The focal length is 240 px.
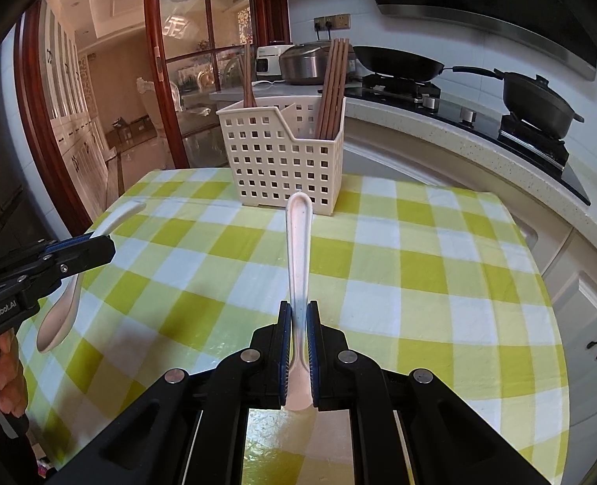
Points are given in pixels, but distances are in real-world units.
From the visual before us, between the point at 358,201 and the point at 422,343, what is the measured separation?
0.224 m

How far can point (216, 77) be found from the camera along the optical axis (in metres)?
1.182

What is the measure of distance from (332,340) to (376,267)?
0.588ft

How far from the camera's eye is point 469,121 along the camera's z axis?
391 mm

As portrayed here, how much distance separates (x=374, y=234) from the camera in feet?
0.961

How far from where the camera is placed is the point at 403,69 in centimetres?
52.7

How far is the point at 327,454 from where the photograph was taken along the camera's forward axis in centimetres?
12.4

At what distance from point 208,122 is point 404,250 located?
4.868 ft

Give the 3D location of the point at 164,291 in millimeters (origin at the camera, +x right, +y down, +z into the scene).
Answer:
(-155, 55, 244)

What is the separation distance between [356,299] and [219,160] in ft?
5.155

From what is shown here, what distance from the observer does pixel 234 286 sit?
24.6cm

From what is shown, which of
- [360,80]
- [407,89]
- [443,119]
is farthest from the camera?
[360,80]

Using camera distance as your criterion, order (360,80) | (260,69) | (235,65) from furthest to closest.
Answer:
(235,65) → (260,69) → (360,80)

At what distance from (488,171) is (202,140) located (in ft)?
4.940

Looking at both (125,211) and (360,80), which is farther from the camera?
(360,80)

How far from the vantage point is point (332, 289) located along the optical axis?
0.236 meters

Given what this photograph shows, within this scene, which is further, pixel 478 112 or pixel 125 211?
pixel 478 112

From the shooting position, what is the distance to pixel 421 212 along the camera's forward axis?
32.3 centimetres

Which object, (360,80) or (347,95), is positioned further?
(360,80)

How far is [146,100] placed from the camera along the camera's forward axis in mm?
1759

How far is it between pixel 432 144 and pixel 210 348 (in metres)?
0.521

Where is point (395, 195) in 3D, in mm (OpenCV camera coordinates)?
(153, -74, 356)

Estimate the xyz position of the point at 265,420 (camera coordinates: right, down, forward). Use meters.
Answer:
(-0.025, 0.135, 0.147)
